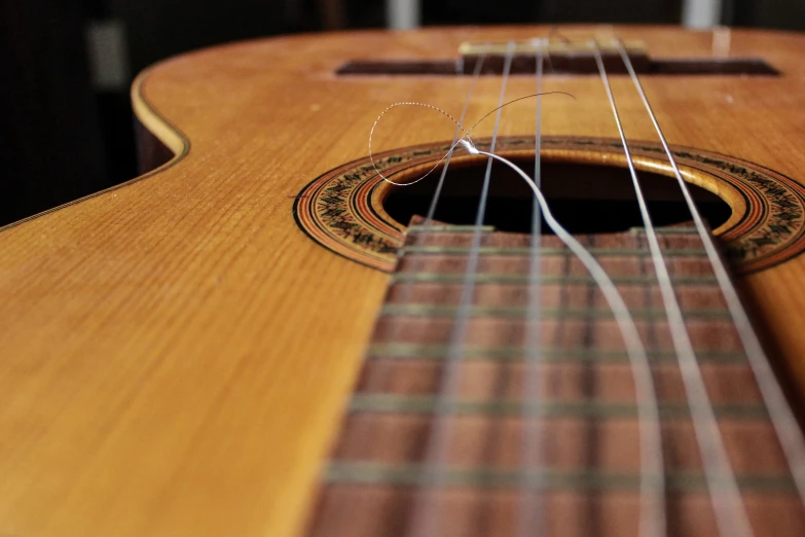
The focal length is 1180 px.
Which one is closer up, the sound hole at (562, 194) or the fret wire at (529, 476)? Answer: The fret wire.
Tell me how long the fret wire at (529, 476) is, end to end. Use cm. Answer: 6.0 cm.
